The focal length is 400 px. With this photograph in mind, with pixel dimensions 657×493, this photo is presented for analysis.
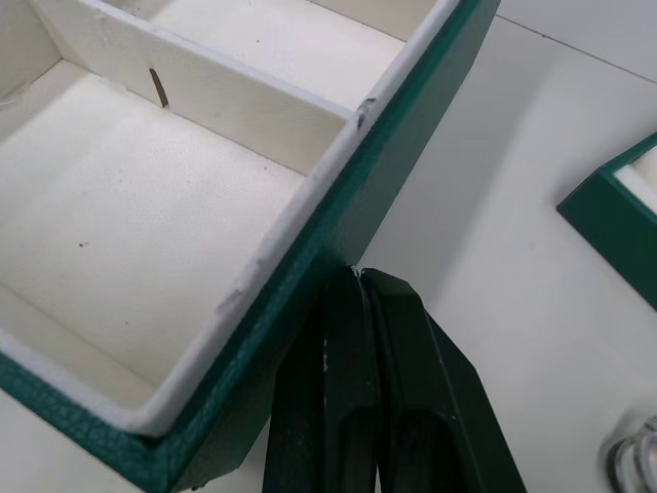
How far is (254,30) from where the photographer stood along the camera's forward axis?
0.564ft

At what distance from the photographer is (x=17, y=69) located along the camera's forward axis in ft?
0.49

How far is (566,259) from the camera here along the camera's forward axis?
14.0 centimetres

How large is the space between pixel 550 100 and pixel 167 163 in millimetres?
158

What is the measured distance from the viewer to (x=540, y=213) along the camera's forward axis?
0.15 meters

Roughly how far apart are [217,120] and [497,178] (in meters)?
0.11

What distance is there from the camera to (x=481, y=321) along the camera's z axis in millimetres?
128

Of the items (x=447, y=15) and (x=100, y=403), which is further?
(x=447, y=15)

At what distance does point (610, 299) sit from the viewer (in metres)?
0.13

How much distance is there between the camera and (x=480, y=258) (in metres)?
0.14

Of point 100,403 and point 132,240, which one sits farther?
point 132,240

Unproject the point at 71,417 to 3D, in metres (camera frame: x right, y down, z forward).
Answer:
(-0.037, 0.025, 0.057)

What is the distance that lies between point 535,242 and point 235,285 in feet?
0.39

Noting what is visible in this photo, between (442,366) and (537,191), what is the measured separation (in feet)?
0.38

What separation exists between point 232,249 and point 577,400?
4.54 inches

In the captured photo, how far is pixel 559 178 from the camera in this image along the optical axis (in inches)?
6.10

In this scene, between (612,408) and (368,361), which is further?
(612,408)

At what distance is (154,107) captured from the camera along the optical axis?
0.496 ft

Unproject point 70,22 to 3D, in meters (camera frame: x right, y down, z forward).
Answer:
(-0.089, -0.076, 0.138)

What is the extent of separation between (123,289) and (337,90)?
0.350ft

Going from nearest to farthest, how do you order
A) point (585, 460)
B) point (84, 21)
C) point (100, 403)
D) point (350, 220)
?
1. point (100, 403)
2. point (350, 220)
3. point (585, 460)
4. point (84, 21)

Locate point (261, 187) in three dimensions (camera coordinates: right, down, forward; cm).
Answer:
(-2.4, -1.9, 14.1)

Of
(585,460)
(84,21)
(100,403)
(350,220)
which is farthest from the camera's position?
(84,21)
